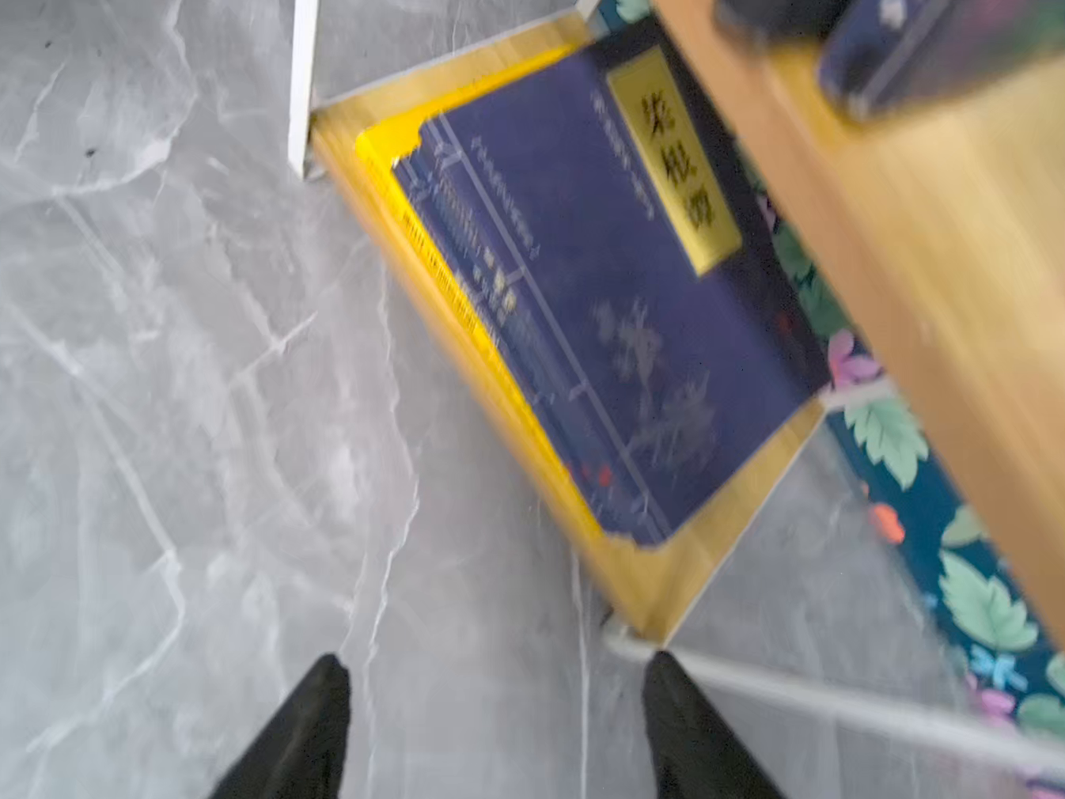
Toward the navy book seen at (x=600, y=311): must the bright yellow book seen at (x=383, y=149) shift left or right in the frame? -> right
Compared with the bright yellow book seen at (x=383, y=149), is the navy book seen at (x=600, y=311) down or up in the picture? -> down
